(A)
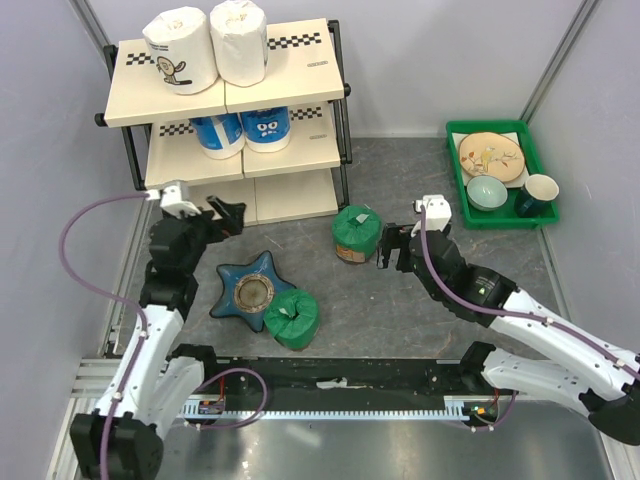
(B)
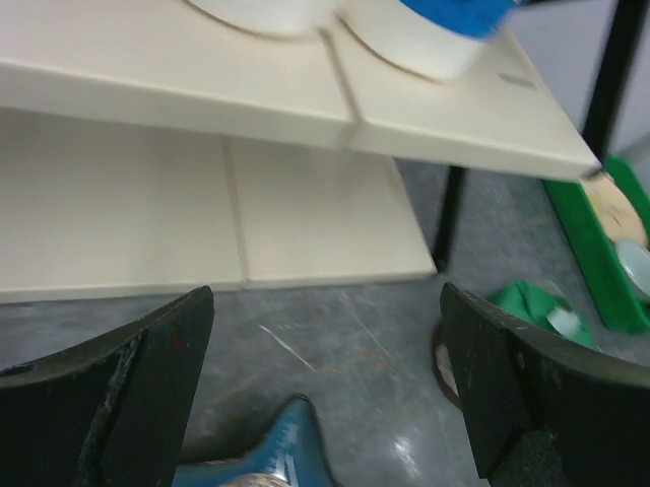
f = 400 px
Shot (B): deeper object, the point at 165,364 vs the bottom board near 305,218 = bottom board near 305,218
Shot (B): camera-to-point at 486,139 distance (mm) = 255
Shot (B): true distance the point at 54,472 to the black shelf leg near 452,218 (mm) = 459
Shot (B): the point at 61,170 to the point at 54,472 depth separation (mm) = 266
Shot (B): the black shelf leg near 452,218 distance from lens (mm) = 478
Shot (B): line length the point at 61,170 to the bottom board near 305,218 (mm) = 224
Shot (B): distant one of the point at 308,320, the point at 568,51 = point at 568,51
